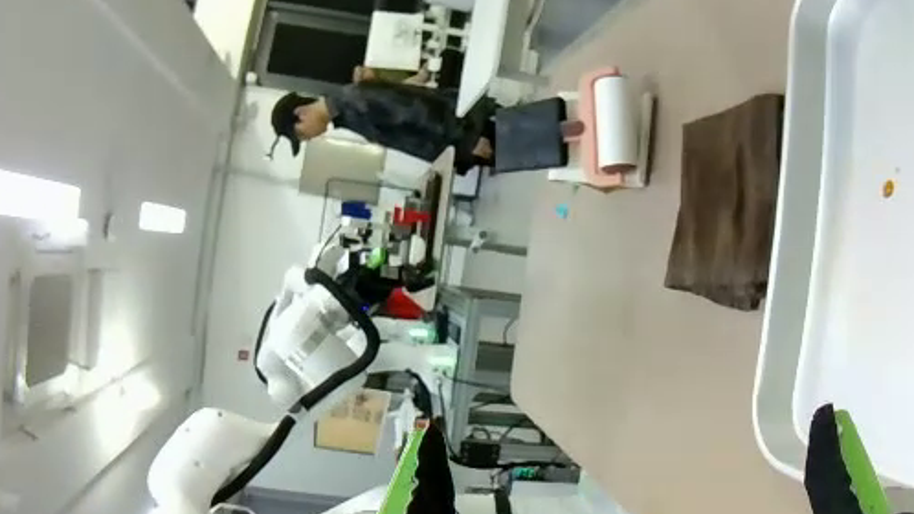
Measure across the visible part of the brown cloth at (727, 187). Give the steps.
Physical span ≈ 16.7 cm
Edges: (713, 300), (737, 107)
Span in pixels = √((737 - 713)² + (300 - 107)²) = 194 px
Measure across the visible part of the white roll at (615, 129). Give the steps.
Physical span ≈ 10.4 cm
Edges: (611, 76), (619, 171)
Span in pixels = √((619 - 611)² + (171 - 76)²) = 95 px
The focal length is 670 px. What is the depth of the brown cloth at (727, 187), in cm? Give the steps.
Depth = focal length × physical span / span in pixels = 670 × 16.7 / 194 = 57.7 cm
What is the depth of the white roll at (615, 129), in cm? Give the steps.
Depth = focal length × physical span / span in pixels = 670 × 10.4 / 95 = 73.3 cm
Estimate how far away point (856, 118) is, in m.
0.403
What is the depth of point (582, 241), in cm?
91.2
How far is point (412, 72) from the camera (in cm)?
526.7
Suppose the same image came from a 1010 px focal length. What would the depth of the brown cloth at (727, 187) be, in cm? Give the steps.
Depth = focal length × physical span / span in pixels = 1010 × 16.7 / 194 = 86.9 cm
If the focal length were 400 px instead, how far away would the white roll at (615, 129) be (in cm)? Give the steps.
Depth = focal length × physical span / span in pixels = 400 × 10.4 / 95 = 43.8 cm
